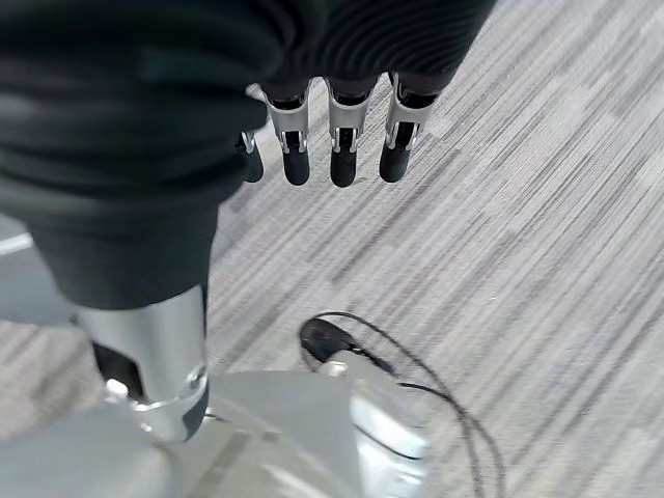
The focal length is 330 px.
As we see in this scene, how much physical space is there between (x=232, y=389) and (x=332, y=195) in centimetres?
45.7

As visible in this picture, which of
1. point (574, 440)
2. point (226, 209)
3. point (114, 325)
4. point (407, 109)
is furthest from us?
point (226, 209)

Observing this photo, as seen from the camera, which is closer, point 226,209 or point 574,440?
point 574,440

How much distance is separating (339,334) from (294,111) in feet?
1.478

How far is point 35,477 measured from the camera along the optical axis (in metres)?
0.184

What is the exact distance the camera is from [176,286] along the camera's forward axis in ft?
0.207

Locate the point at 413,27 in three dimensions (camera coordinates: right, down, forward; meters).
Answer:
(0.019, -0.045, 0.062)

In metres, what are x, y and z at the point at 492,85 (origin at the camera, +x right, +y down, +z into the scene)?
(0.357, -0.360, 0.661)

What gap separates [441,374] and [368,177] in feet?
1.244

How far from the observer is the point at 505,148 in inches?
24.40

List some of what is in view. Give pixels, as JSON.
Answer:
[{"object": "floor", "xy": [518, 238]}]

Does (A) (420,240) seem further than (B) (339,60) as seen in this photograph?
Yes

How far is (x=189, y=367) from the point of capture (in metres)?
0.078

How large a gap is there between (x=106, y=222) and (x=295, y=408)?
23.2 centimetres

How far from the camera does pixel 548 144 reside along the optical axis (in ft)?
2.006

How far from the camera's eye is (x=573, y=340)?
1.743ft

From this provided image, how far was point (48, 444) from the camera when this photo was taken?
0.202m

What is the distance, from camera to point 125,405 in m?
0.078
